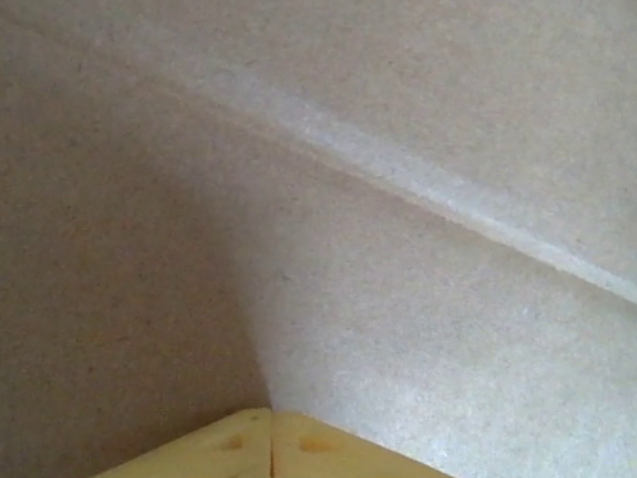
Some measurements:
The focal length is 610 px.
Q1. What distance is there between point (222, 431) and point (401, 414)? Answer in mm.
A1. 38 mm.

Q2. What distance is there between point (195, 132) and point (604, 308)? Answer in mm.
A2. 91 mm.

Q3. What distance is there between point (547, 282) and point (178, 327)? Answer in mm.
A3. 71 mm.

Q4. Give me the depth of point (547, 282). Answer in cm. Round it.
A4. 12 cm.

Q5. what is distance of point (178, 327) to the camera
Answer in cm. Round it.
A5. 9 cm.

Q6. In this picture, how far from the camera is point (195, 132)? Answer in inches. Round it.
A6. 3 in.

